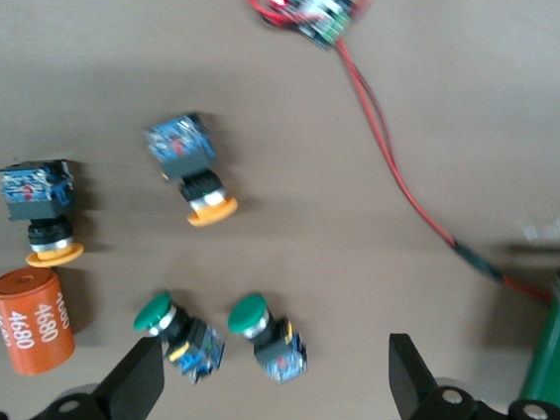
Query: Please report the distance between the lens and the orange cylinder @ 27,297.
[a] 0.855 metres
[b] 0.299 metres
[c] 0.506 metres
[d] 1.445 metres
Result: b
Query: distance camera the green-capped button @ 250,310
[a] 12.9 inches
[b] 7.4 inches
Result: a
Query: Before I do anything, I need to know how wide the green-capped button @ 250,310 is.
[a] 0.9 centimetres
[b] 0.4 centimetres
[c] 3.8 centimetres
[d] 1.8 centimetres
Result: c
